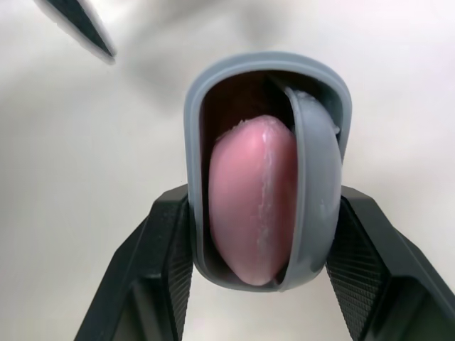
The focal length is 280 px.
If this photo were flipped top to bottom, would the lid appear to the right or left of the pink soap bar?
right
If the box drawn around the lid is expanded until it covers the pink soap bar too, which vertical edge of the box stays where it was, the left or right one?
right
